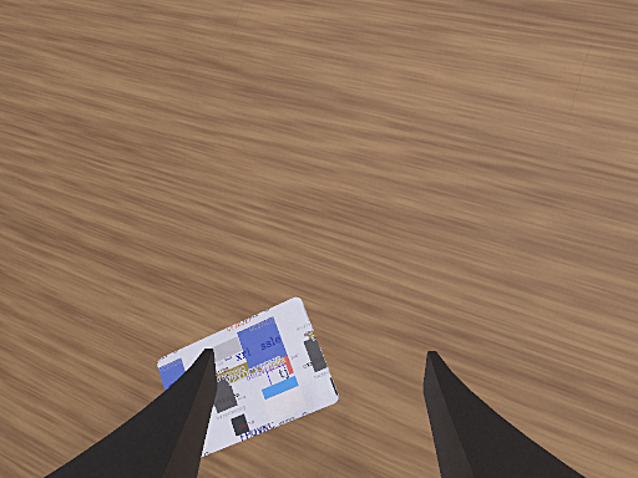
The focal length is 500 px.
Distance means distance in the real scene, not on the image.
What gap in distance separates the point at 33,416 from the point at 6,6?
0.272 metres

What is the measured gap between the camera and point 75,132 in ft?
1.015

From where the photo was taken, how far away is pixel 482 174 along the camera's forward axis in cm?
23.8

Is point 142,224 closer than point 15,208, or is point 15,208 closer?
point 142,224

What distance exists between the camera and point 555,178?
229mm

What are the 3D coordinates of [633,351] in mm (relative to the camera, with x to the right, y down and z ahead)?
(130, 47, 208)

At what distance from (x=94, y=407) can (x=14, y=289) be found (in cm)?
9.1

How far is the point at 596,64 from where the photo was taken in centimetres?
23.3

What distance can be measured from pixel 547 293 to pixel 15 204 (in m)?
0.306

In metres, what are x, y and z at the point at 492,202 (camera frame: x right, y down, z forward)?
(0.081, -0.017, 0.234)

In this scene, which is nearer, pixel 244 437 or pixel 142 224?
pixel 244 437

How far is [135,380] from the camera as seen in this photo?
26.8 cm

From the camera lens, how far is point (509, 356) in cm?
22.1

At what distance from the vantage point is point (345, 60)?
268 mm

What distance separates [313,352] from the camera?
244 mm

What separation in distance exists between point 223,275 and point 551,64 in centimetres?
19.2

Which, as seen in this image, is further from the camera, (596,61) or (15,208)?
(15,208)

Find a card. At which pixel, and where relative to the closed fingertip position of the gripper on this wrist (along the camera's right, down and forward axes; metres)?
(259, 374), offset (-0.030, 0.028, 0.098)
